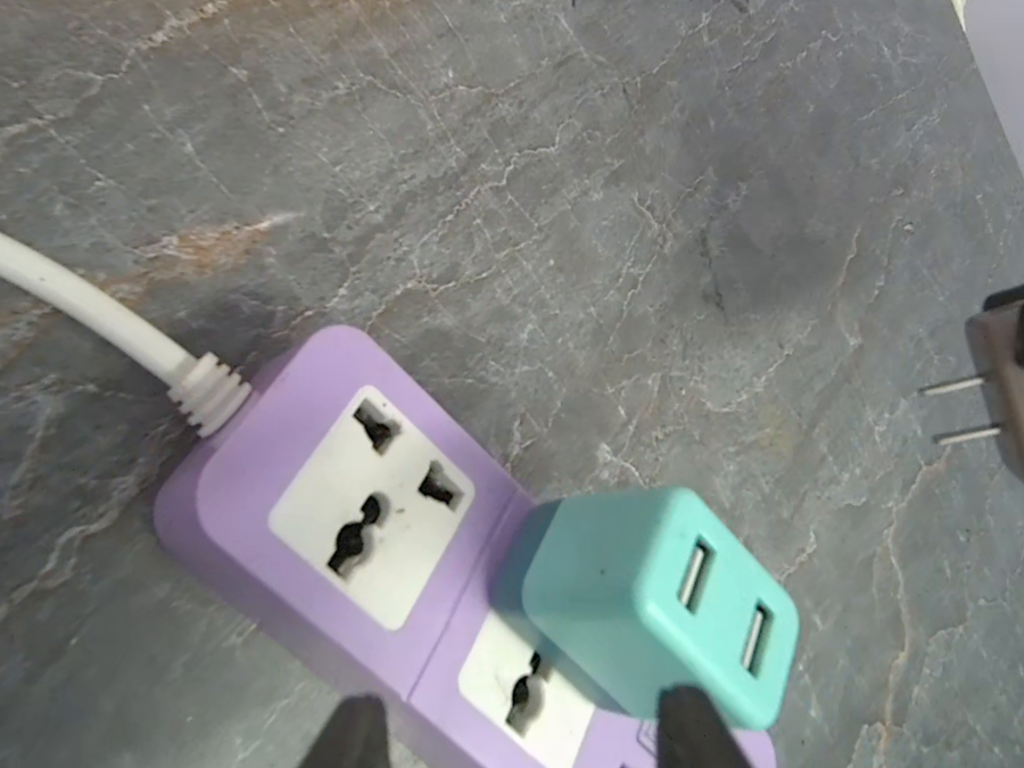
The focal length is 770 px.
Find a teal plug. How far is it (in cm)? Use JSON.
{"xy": [633, 600], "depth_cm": 12.9}
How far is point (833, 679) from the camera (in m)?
0.265
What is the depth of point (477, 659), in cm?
15.7
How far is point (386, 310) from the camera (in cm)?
20.3
